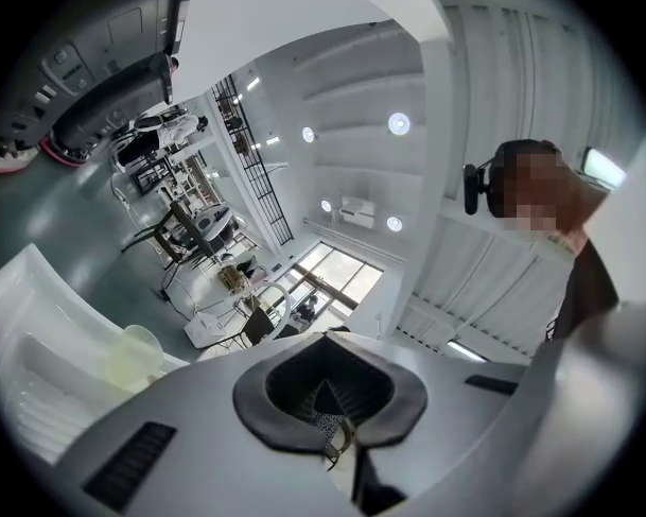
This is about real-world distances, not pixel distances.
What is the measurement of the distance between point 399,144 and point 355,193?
253.7 centimetres

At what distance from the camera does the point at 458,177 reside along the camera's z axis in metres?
1.14

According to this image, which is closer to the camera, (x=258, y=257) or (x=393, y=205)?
(x=393, y=205)

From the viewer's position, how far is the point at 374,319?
14.620ft

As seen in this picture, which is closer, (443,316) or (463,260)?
(463,260)

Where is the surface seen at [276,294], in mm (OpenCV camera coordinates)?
(-1849, 1432, 6129)

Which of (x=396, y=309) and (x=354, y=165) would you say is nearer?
(x=396, y=309)

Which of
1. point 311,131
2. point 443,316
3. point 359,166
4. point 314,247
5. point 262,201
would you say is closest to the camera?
point 443,316

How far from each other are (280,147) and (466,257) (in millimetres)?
7417

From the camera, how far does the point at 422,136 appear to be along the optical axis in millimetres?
3181

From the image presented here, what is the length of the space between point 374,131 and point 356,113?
2.842ft

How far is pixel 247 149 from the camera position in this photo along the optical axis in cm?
480.0

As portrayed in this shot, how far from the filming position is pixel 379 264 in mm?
5699

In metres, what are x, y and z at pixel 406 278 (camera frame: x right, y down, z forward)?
(1.263, 0.306, 2.245)

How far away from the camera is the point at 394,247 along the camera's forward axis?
5.48 meters

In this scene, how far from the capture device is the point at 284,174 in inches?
247.31

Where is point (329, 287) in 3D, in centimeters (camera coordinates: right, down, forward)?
(23.3, 105.8, 583.8)

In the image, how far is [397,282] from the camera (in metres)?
5.02

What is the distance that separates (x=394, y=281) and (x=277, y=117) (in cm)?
762.3

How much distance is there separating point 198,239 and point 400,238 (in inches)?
244.83

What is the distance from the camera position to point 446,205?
4.229 ft

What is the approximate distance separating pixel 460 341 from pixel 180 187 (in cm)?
832.2

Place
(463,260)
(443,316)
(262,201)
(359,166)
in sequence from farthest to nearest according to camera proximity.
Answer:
(262,201)
(359,166)
(443,316)
(463,260)
